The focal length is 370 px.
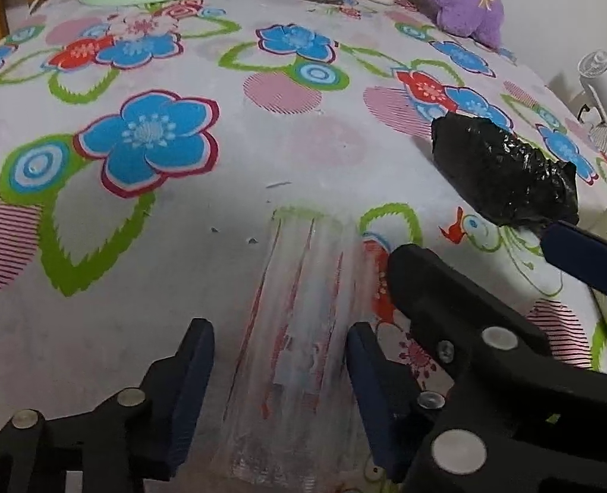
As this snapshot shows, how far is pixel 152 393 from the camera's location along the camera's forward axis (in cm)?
7.8

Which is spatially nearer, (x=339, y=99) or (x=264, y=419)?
(x=264, y=419)

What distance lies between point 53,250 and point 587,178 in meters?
0.414

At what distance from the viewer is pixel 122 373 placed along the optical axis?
0.113 m

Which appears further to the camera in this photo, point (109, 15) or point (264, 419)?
point (109, 15)

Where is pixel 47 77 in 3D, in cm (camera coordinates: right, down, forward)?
(-19.3, -12.9, 20.6)

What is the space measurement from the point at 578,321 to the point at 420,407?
17.0cm

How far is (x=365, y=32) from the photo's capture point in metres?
0.342

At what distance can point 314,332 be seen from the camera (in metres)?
0.121

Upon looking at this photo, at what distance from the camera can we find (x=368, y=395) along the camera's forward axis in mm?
87

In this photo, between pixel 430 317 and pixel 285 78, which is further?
pixel 285 78

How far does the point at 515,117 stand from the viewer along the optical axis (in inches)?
11.77

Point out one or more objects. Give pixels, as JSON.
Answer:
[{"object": "clear ribbed plastic packet", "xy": [297, 354]}]

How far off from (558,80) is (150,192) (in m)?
0.943

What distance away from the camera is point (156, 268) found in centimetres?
14.0

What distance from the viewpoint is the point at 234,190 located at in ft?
0.564

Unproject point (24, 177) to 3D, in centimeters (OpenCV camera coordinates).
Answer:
(-14.7, -3.6, 15.0)

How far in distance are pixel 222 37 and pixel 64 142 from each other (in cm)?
17.4
